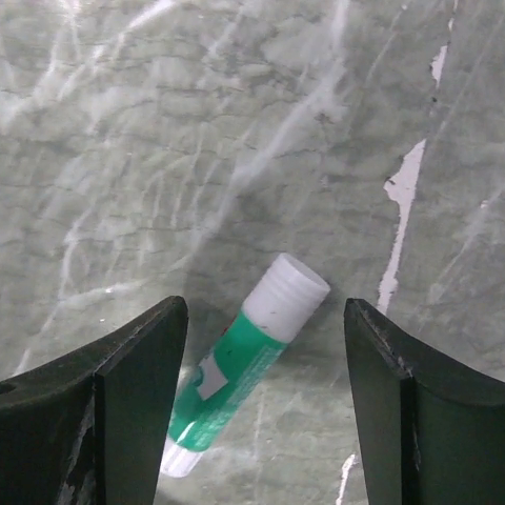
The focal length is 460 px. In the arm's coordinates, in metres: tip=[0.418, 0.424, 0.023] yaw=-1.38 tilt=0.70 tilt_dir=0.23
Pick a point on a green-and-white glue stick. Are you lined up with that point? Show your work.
Green-and-white glue stick: pixel (249, 363)
Going straight down, the gripper lands at: (265, 307)
Error right in the picture: about -0.004 m
Error up in the picture: about -0.016 m
Picture right, in the arm's axes = (cos(yaw), sin(yaw)) = (cos(-1.38), sin(-1.38)) = (0.190, -0.982)
Picture up, in the arm's axes = (-sin(yaw), cos(yaw)) = (0.982, 0.190)
Move = error right * picture right + error up * picture up = -0.004 * (0.190, -0.982) + (-0.016) * (0.982, 0.190) = (-0.016, 0.001) m
Target = tip + move = (0.418, 0.424) + (-0.016, 0.001) = (0.402, 0.425) m
Distance to move = sqrt((-0.016)^2 + 0.001^2) = 0.016 m
Lined up (within 0.02 m)? 0.016 < 0.02, so yes
